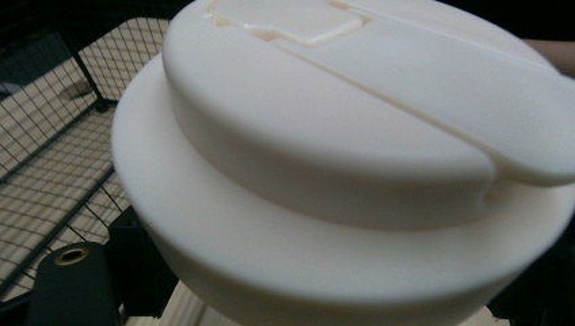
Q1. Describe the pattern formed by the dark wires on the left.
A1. The thin dark wires cross to form a grid-like mesh.

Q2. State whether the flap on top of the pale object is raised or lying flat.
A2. Lying flat

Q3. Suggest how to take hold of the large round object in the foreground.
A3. Grip around its sides

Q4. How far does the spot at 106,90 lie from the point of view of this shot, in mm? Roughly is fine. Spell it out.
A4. four hundred twenty millimetres

